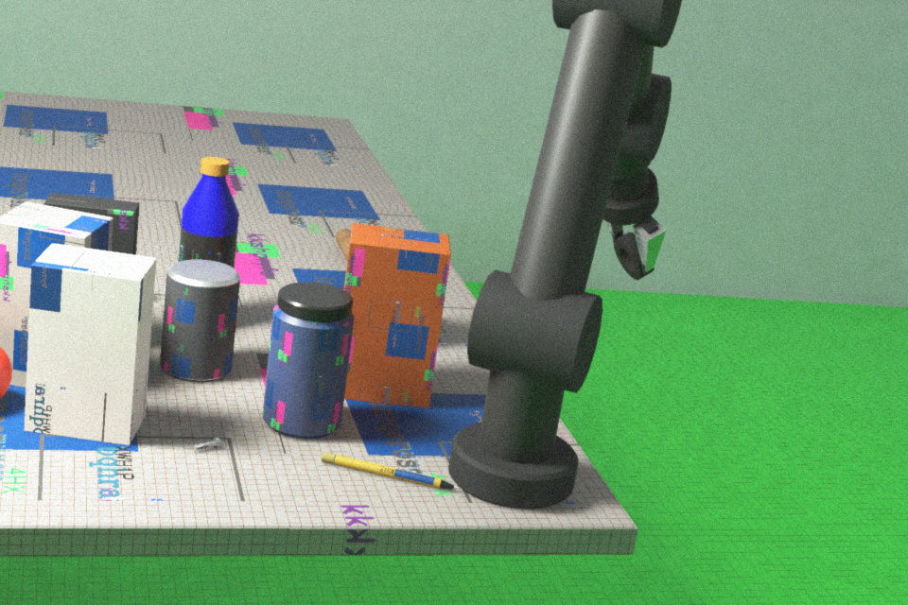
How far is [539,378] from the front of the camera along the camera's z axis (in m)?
1.289

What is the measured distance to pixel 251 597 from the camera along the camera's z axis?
8.756ft

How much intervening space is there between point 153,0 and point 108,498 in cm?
301.9

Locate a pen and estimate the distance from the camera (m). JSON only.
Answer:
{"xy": [386, 471], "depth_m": 1.330}

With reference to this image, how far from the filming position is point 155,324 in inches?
63.15

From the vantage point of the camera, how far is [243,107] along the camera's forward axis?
4.183 m

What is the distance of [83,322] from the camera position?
4.207 feet

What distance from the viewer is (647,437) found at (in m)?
3.605

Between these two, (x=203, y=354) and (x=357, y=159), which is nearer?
(x=203, y=354)

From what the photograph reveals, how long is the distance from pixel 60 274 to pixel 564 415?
2.493 meters

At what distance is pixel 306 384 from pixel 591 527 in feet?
0.975

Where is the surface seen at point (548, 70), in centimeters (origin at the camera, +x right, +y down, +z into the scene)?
(28.4, -70.0, 434.5)

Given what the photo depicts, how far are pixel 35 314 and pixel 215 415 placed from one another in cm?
21.3

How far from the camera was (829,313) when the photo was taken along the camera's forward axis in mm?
4752

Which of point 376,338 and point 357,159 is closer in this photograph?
point 376,338

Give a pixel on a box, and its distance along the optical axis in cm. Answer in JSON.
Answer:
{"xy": [394, 313], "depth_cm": 145.5}

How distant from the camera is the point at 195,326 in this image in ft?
4.753

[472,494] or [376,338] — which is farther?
[376,338]

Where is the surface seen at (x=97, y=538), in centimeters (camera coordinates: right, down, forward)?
(-29.3, 19.4, 118.5)
